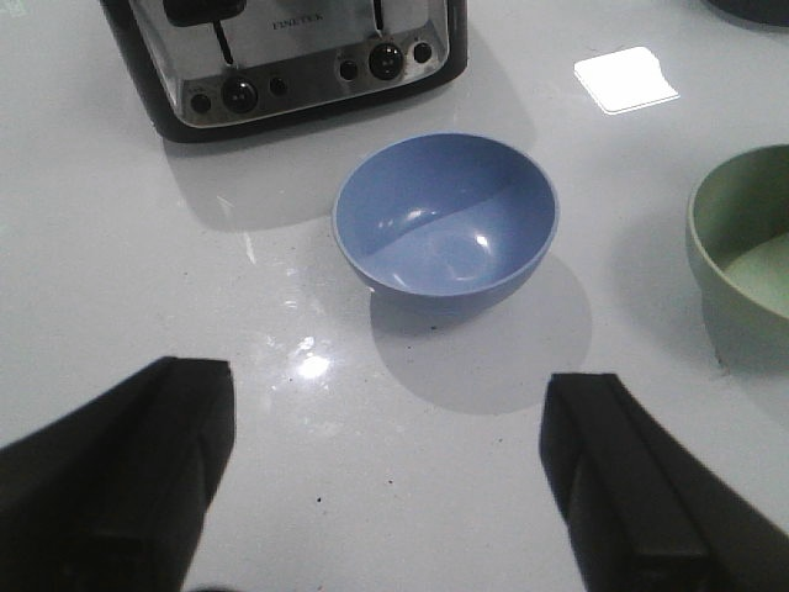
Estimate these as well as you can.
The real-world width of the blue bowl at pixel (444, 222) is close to 13 cm.
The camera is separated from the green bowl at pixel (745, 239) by 38 cm.
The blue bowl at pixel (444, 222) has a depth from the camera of 42 cm.
